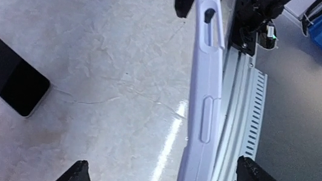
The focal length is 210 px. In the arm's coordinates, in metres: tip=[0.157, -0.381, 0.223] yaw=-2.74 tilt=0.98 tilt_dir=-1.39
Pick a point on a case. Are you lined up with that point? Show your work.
Case: pixel (205, 77)
Going straight down, the gripper lands at: (163, 171)
Error right in the picture ≈ 0.008 m
Error up in the picture ≈ 0.037 m
Picture right, in the arm's axes = (cos(yaw), sin(yaw)) = (cos(-2.74), sin(-2.74)) = (-0.920, -0.391)
Picture up, in the arm's axes = (-sin(yaw), cos(yaw)) = (0.391, -0.920)
Move = error right × picture right + error up × picture up = 0.008 × (-0.920, -0.391) + 0.037 × (0.391, -0.920) = (0.007, -0.037) m
New position = tip + move = (0.157, -0.381) + (0.007, -0.037) = (0.164, -0.418) m
Distance to move = √(0.007² + (-0.037)²) = 0.038 m
Lined up (within 0.02 m)? 0.038 ≥ 0.02, so no
